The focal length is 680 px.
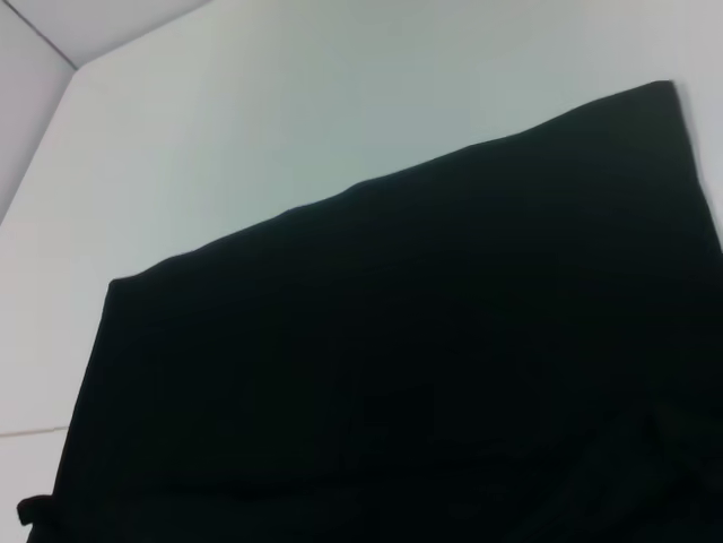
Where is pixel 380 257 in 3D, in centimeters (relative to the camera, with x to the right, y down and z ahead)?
(0.9, -1.2, 50.8)

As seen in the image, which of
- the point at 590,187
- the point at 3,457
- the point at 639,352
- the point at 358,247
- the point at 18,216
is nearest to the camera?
the point at 639,352

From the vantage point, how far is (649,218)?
410mm

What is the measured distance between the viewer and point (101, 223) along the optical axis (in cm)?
75.4

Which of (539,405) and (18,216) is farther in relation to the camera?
(18,216)

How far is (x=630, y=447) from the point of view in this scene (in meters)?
0.35

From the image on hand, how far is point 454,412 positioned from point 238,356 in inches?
7.57

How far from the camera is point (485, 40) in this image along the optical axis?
578 millimetres

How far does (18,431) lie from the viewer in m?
0.63

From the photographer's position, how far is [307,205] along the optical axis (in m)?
0.58

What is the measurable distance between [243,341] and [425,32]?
32.5cm

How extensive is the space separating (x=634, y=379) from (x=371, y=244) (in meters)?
0.22

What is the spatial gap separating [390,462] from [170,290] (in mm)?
294

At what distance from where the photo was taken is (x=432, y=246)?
48.8cm

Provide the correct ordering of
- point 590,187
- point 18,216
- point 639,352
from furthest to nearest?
point 18,216 > point 590,187 > point 639,352

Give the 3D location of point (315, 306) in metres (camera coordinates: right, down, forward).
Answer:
(-0.040, 0.025, 0.513)

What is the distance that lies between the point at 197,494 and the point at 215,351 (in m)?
0.11

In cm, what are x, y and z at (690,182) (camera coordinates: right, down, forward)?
(19.1, -5.4, 41.0)

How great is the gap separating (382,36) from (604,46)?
0.23m

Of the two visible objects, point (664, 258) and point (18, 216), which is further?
point (18, 216)

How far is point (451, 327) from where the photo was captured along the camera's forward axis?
44.2 cm

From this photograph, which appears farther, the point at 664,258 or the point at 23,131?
the point at 23,131

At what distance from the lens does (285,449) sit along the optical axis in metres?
0.46
